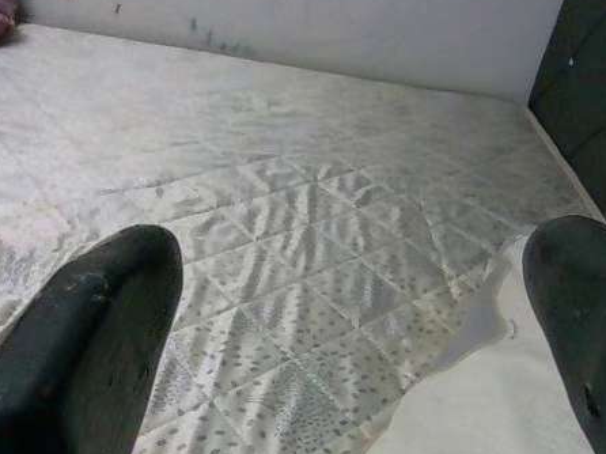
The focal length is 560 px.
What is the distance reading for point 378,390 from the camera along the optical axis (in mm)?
580

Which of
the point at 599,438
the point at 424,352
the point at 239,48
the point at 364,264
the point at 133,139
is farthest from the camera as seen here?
the point at 239,48

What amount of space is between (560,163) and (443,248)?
438 millimetres

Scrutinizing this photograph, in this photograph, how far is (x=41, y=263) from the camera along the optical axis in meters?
0.670

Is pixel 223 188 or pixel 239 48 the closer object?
pixel 223 188

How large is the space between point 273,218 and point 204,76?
536 millimetres

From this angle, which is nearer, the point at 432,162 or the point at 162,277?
the point at 162,277

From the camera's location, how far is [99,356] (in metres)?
0.068

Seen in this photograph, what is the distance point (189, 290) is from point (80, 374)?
61.2cm

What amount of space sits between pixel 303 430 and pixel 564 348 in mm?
478

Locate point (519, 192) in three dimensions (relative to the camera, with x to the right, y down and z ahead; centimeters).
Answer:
(38.2, -6.1, 96.5)

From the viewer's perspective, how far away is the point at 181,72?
1.212 m

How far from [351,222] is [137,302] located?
0.749 metres

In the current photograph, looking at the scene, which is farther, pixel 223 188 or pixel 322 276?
pixel 223 188

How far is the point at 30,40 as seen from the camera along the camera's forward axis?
1.250 metres

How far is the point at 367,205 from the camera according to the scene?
86.9 cm

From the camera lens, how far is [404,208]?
87.5cm

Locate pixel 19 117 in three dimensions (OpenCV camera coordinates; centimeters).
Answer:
(-48.2, -18.7, 95.8)

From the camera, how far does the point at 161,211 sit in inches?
30.91

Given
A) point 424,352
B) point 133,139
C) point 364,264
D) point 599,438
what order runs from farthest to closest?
point 133,139 → point 364,264 → point 424,352 → point 599,438

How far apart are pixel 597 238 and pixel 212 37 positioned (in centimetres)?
137.1

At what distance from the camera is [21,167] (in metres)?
0.833

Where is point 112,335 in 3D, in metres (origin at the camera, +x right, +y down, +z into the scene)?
(-0.024, 0.014, 0.072)
